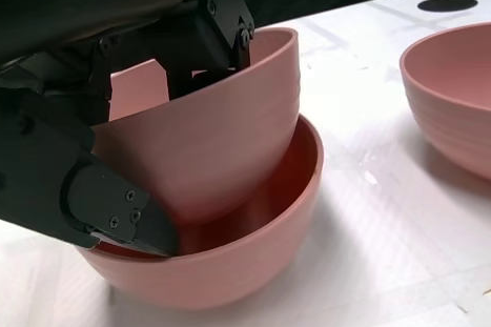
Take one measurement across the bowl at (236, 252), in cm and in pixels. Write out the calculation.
True size ≈ 8.3 cm
Edges: (129, 293), (318, 179)
Size in the image = √((318 - 129)² + (293 - 179)²) = 221 px
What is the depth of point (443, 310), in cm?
16.2
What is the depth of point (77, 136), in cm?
10.6
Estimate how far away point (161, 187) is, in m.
0.137
